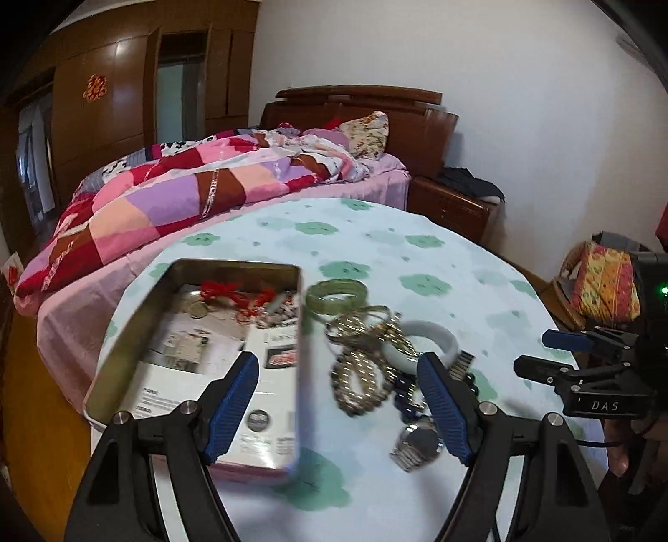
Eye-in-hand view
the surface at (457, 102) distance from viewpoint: 49.3 inches
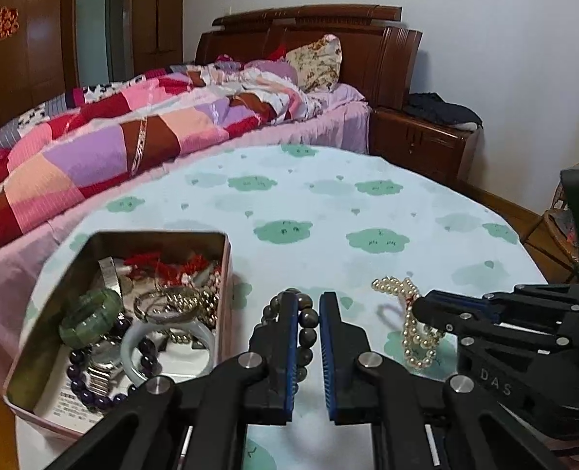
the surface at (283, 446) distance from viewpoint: 6.1 inches
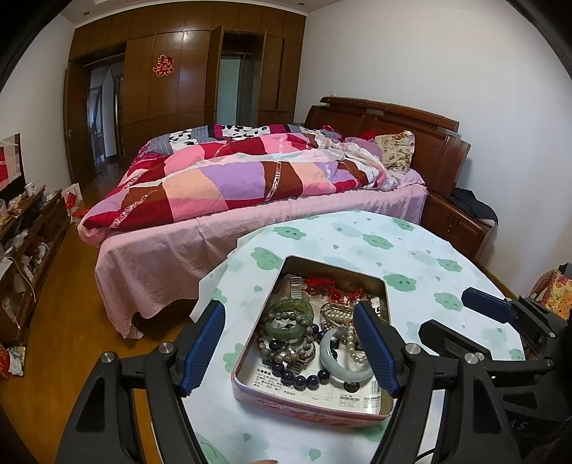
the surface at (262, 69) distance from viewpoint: 90.7 inches
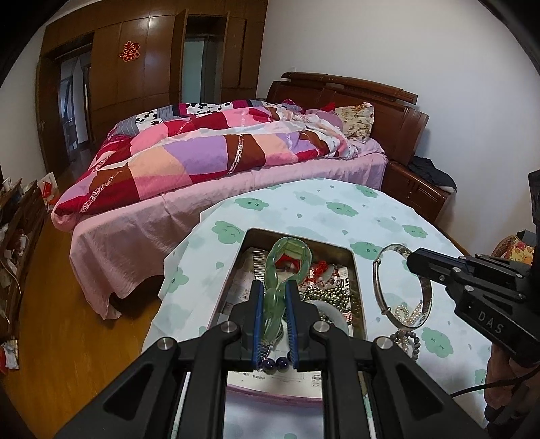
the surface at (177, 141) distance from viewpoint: 29.0 inches
